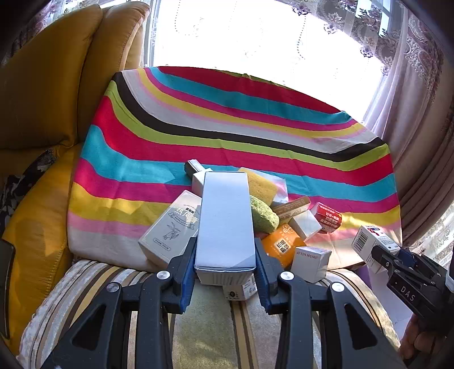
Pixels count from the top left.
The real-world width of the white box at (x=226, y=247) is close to 3.4 centimeters.
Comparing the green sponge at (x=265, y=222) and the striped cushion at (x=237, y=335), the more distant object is the green sponge.
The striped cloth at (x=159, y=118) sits 40.8 centimeters from the camera.
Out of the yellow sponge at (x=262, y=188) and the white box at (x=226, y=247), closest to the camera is the white box.
